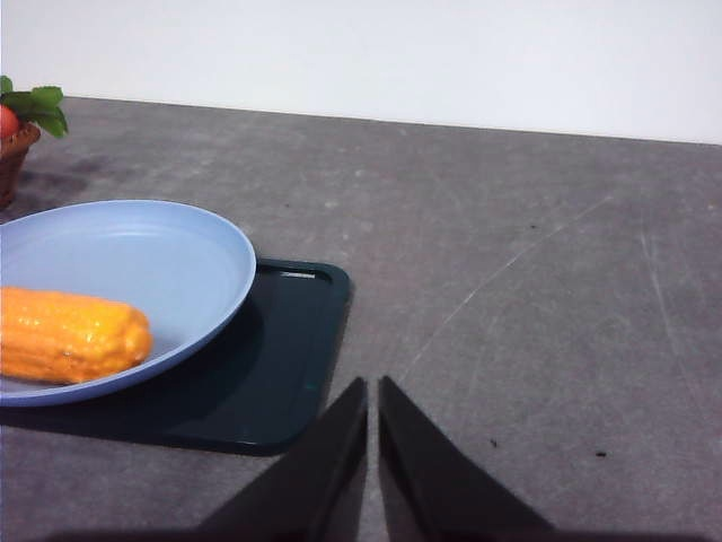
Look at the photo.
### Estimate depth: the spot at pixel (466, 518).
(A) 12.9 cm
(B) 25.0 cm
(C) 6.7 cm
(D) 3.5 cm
C

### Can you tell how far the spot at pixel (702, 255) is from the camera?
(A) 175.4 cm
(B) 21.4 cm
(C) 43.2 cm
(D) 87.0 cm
C

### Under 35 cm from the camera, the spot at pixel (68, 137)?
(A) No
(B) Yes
A

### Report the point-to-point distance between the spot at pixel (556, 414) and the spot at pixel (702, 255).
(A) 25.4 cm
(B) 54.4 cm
A

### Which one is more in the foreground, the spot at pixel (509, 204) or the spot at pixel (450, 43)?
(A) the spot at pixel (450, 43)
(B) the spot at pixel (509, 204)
B

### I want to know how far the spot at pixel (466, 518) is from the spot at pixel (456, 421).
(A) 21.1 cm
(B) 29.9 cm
A

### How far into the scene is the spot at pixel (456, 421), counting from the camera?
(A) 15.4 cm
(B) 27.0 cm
B

